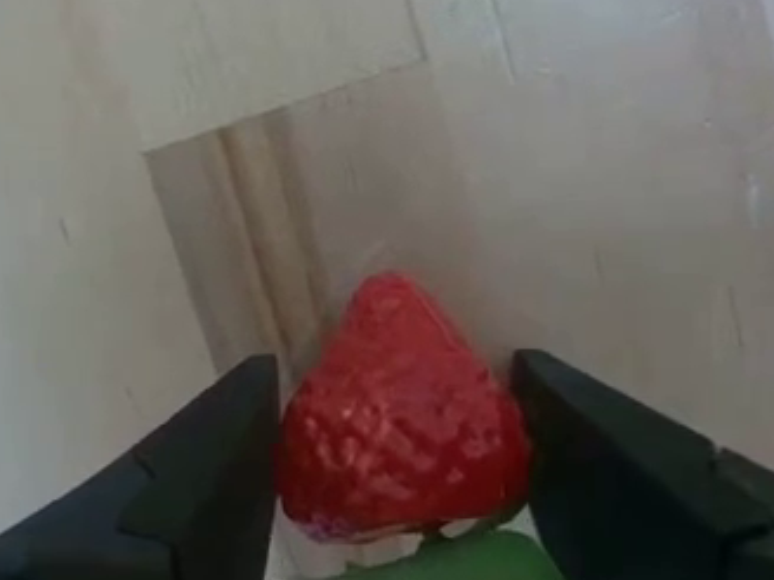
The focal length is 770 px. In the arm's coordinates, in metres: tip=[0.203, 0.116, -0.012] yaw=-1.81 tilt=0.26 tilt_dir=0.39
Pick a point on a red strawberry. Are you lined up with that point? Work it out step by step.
Red strawberry: at (397, 439)
Where the gripper would land: (398, 380)
Error right in the picture ~ 0.001 m
Error up in the picture ~ -0.001 m
Picture right, in the arm's axes = (cos(yaw), sin(yaw)) = (cos(-1.81), sin(-1.81)) = (-0.237, -0.972)
Picture up, in the arm's axes = (-sin(yaw), cos(yaw)) = (0.972, -0.237)
Move = error right * picture right + error up * picture up = 0.001 * (-0.237, -0.972) + (-0.001) * (0.972, -0.237) = (-0.001, -0.001) m
New position = tip + move = (0.203, 0.116) + (-0.001, -0.001) = (0.202, 0.115) m
Length of the move = sqrt((-0.001)**2 + (-0.001)**2) = 0.001 m
Lined up (within 0.02 m)? 0.001 < 0.02, so yes
